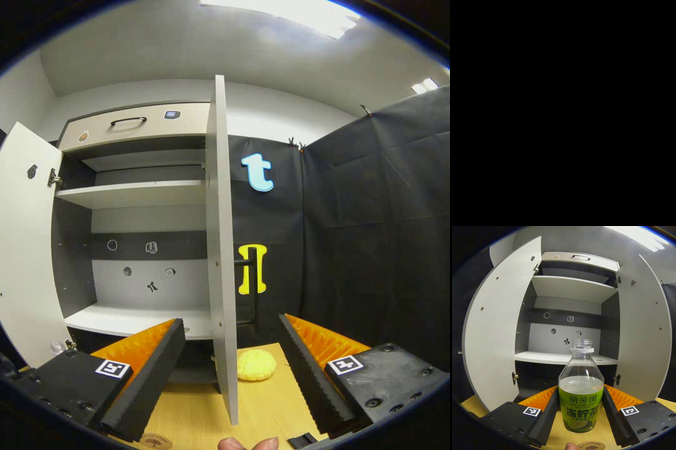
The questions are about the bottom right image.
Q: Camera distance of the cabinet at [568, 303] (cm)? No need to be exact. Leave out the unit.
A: 44
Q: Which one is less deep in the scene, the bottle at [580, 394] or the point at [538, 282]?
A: bottle at [580, 394]
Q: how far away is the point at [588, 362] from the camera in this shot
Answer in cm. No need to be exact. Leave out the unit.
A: 11
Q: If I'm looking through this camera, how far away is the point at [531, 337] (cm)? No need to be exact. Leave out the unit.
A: 42
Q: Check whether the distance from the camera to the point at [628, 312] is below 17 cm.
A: no
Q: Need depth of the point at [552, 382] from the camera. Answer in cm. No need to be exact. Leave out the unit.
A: 35
